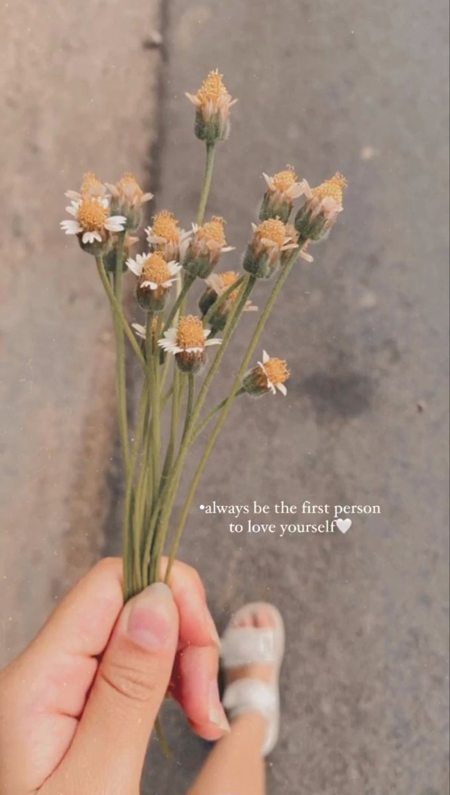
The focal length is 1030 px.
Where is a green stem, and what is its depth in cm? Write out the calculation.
Location: (230, 404)
Edges: (166, 576), (303, 242)
Apparent size = sqrt((303 - 166)**2 + (576 - 242)**2) = 361 px
Physical size ~ 10.8 cm
Distance from the camera = focal length * physical size / apparent size = 1030 * 10.8 / 361 = 30.8 cm
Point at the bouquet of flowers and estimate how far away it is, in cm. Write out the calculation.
Location: (180, 330)
Edges: (128, 596), (220, 75)
Apparent size = sqrt((220 - 128)**2 + (596 - 75)**2) = 529 px
Physical size ~ 15.4 cm
Distance from the camera = focal length * physical size / apparent size = 1030 * 15.4 / 529 = 30.0 cm
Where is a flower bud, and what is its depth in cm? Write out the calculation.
Location: (212, 108)
Edges: (211, 144), (212, 71)
Apparent size = sqrt((212 - 211)**2 + (144 - 71)**2) = 73 px
Physical size ~ 2.1 cm
Distance from the camera = focal length * physical size / apparent size = 1030 * 2.1 / 73 = 29.6 cm
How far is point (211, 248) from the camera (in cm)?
29.2
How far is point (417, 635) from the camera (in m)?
0.415
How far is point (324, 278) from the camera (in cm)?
41.9
